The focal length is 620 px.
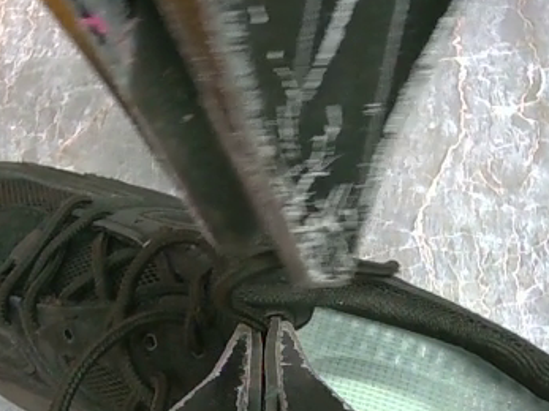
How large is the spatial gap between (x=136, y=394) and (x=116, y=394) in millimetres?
11

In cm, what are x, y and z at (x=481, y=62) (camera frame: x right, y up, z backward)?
(10.8, 7.4, -32.9)

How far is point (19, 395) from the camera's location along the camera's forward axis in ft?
0.763

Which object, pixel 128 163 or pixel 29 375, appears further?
pixel 128 163

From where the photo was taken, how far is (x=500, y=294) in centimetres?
26.7

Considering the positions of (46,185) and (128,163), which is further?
(128,163)

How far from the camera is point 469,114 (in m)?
0.314

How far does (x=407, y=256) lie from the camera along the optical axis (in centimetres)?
27.8

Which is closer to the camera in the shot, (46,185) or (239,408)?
(239,408)

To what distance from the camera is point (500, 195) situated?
291 millimetres

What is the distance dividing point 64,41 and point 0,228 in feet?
0.566

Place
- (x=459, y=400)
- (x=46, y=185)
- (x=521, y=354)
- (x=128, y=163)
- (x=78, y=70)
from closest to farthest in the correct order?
(x=521, y=354)
(x=459, y=400)
(x=46, y=185)
(x=128, y=163)
(x=78, y=70)

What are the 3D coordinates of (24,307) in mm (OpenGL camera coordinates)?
(-76, -31, -186)

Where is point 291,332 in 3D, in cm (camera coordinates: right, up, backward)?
(0.4, -2.9, -13.9)

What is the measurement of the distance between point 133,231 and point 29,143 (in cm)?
16.0

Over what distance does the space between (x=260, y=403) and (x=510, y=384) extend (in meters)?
0.119

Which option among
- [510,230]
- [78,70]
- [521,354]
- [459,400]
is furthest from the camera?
[78,70]

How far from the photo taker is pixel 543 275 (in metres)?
0.271

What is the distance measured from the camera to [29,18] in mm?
362

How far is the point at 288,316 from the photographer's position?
0.563 ft

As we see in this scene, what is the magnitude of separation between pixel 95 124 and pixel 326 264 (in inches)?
9.27

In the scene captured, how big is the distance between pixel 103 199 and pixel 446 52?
205 millimetres

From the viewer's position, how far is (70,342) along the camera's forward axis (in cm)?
17.7
